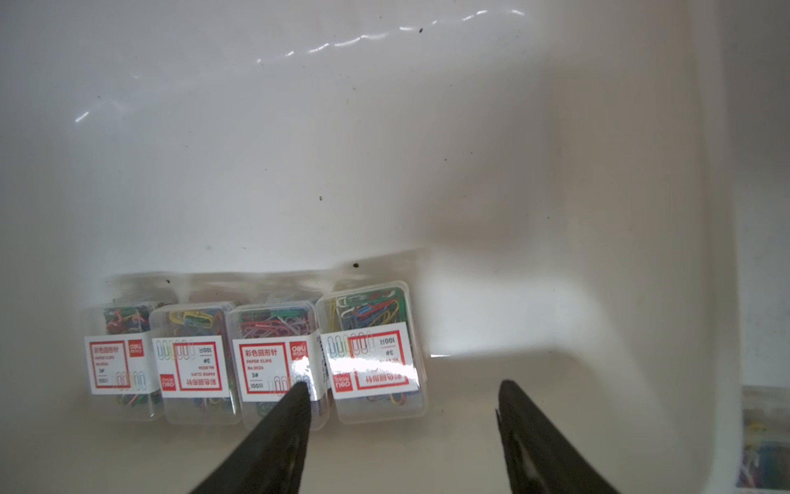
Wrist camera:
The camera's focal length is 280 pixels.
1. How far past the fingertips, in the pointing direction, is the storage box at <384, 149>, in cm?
about 10.8 cm
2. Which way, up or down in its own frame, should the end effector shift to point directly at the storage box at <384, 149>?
up
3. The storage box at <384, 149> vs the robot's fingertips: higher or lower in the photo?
higher
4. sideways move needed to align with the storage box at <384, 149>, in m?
0.012 m left
